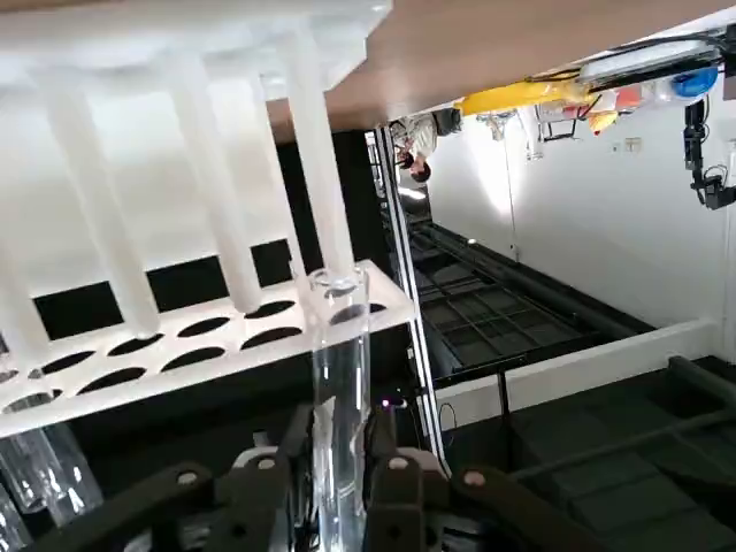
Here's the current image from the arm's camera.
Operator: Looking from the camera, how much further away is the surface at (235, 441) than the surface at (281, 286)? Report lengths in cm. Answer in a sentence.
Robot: The surface at (235, 441) sits deeper in the scene than the surface at (281, 286), by 125.4 centimetres.
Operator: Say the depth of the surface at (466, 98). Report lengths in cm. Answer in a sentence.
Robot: Along the camera's viewing axis, the surface at (466, 98) is 71.0 centimetres out.
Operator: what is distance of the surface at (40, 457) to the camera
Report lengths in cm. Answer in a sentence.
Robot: Relative to the camera, the surface at (40, 457) sits at a depth of 24.3 centimetres.
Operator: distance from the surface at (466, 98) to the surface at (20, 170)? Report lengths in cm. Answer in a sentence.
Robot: Measured point to point, the surface at (466, 98) and the surface at (20, 170) are 68.2 centimetres apart.
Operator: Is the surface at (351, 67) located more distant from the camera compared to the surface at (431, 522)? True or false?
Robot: True.
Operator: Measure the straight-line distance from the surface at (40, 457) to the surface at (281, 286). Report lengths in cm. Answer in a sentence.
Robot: The real-world distance between the surface at (40, 457) and the surface at (281, 286) is approximately 17.2 centimetres.
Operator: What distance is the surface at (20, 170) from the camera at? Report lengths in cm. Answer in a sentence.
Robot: The photo places the surface at (20, 170) at a depth of 13.6 centimetres.
